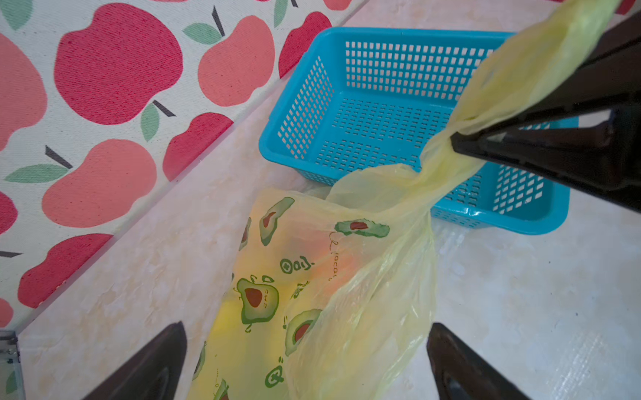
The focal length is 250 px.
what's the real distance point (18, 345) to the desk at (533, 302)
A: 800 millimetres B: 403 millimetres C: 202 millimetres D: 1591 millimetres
A
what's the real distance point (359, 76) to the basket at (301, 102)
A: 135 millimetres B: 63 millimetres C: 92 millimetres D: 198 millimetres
A
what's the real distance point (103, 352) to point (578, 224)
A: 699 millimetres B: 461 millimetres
A
